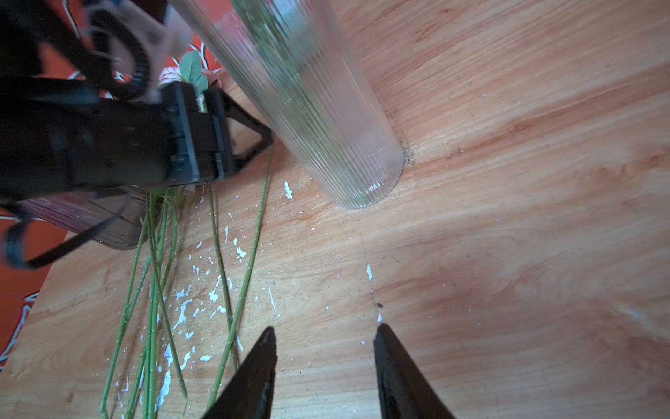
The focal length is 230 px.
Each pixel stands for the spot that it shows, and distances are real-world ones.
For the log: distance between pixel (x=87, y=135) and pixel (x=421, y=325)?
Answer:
about 9.5 inches
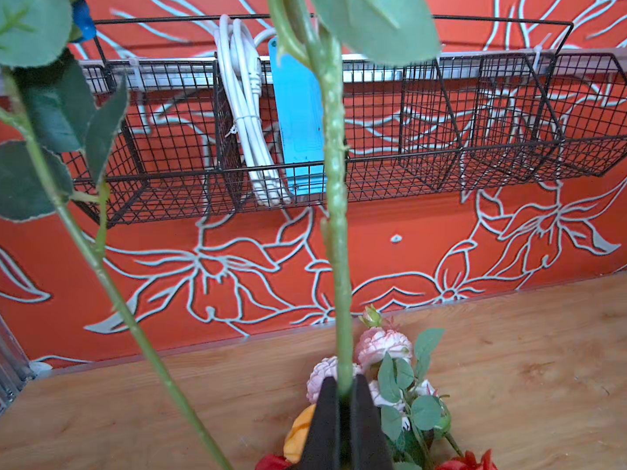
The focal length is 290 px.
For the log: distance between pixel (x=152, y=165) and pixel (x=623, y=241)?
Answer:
about 35.3 inches
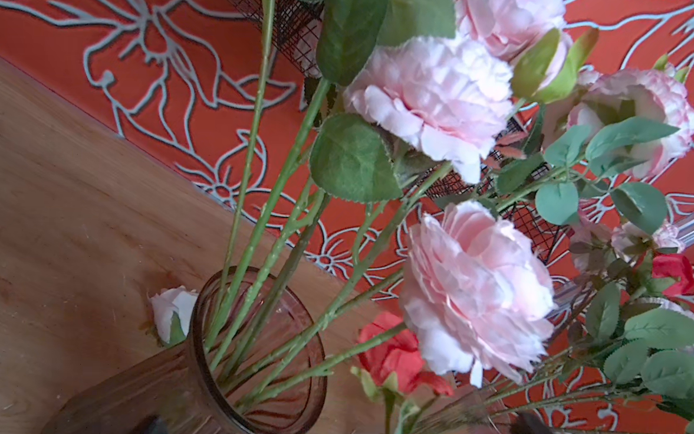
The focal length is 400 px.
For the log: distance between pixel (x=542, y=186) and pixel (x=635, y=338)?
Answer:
about 10.1 inches
